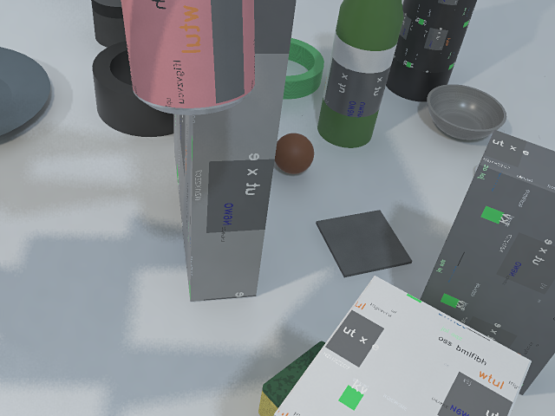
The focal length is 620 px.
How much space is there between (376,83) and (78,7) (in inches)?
16.91

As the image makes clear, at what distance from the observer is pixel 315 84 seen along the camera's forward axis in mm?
714

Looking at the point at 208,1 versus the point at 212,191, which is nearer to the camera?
the point at 208,1

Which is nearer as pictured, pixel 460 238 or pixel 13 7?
pixel 460 238

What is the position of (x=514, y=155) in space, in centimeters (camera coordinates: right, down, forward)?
(14.1, -3.1, 36.9)

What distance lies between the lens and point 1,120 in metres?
0.61

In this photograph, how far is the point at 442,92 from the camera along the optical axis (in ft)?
2.32

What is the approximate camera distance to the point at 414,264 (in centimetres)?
54.5

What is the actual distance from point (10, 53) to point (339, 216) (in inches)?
16.15

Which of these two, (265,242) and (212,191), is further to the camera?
(265,242)

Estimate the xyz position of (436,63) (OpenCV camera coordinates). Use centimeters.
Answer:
(17.8, -16.2, 69.6)

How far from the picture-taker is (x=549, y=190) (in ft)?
1.15

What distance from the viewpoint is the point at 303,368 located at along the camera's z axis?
1.367ft

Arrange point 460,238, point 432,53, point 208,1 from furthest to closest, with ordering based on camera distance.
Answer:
point 432,53, point 460,238, point 208,1

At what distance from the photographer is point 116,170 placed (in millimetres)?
590

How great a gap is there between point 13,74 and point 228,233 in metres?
0.37

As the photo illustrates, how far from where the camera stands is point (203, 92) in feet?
0.81

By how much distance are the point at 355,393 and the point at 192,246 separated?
0.25 meters

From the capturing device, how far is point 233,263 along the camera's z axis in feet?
1.53

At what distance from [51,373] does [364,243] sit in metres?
0.28

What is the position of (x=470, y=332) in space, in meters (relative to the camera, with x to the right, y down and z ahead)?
(0.072, 0.047, 0.232)

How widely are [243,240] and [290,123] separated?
25.4 cm

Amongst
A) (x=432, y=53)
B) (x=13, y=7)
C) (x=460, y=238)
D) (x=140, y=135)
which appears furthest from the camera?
(x=13, y=7)
